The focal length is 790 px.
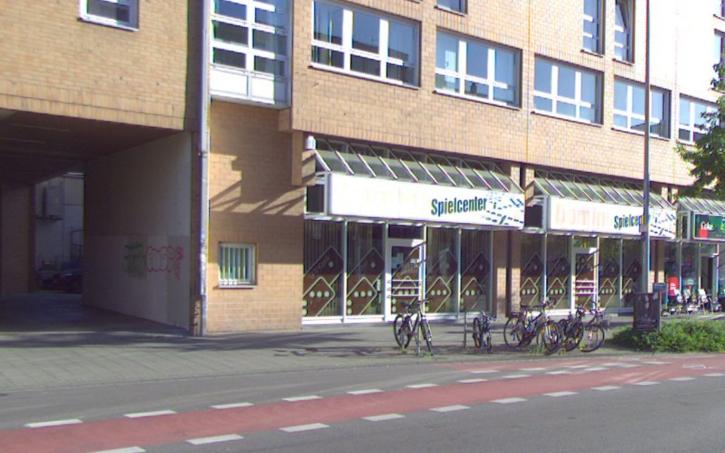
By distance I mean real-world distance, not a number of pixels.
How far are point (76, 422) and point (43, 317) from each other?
12.1 meters

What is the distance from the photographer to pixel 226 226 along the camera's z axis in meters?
19.0

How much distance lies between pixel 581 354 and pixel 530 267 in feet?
30.3

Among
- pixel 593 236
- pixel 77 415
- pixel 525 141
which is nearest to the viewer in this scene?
pixel 77 415

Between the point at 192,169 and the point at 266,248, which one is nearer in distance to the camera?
the point at 192,169

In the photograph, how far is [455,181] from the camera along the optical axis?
2145 cm

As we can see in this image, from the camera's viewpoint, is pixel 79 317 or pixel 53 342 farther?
pixel 79 317

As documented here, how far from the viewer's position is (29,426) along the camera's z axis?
8333 mm

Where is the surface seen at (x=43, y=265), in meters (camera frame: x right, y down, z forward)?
(-14.07, 1.76, 36.99)

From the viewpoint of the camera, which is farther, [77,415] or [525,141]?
[525,141]

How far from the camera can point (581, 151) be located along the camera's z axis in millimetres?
25096

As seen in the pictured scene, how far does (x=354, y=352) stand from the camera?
50.1 feet

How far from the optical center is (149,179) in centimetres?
2019

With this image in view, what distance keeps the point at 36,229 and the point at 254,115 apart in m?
22.1

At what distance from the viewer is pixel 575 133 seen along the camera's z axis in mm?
24953

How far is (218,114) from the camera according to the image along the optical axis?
18993 mm

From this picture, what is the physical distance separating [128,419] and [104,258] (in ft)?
49.4

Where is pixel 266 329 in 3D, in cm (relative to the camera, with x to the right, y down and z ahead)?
(-222, 236, 1905)

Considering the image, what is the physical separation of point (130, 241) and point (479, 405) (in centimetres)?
1409

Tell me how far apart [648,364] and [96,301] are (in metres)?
16.0

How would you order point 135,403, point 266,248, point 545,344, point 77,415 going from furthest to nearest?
point 266,248
point 545,344
point 135,403
point 77,415

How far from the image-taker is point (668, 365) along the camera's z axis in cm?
1365

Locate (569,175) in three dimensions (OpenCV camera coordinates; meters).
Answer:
(6.83, -1.60, 25.53)
